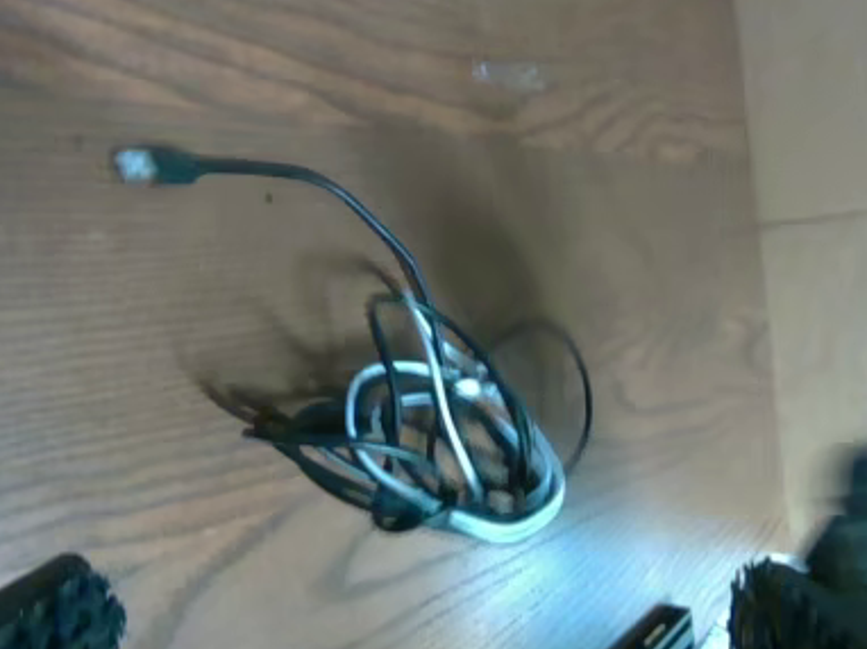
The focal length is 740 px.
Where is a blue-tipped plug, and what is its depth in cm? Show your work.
Position in the image: (153, 164)
Edge pixels: (114, 165), (200, 165)
Size in pixels = 200 - 114 = 86 px
Actual size ≈ 3.6 cm
Distance = focal length × actual size / size in pixels = 740 × 3.6 / 86 = 31.0 cm
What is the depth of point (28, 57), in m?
0.264
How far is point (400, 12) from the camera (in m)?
0.417
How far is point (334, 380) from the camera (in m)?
0.365
